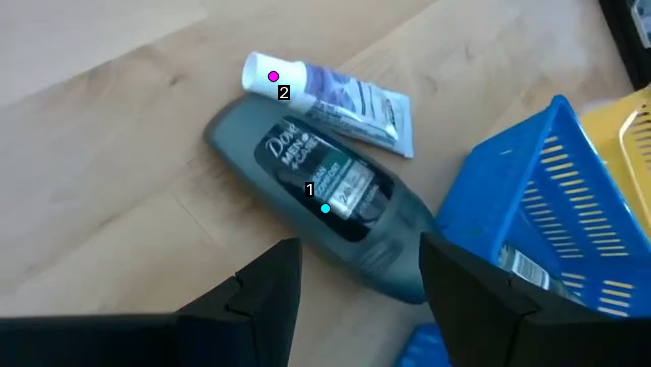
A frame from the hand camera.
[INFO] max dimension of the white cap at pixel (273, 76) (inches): 1.0
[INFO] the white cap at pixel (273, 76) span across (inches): 0.6
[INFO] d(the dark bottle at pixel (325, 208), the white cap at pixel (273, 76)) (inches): 2.2
